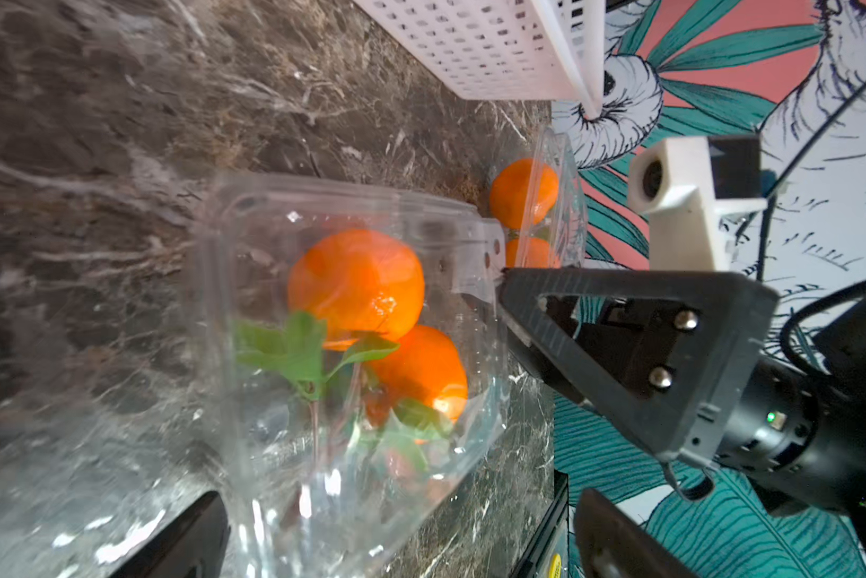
Query: Left of the end effector or right of it, where's the white perforated basket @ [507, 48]?
[1] left
[2] right
Result: [2]
Query: Left of the end effector or right of it, where's the orange @ [510, 186]?
[1] right
[2] left
Result: [1]
Query: What's the z-distance of the orange @ [510, 186] from the camera?
[1] 19 cm
[2] 33 cm
Result: [2]
Query: Up or down relative to the camera picture to get the arm pointing at the white perforated basket?
[1] down
[2] up
Result: [2]
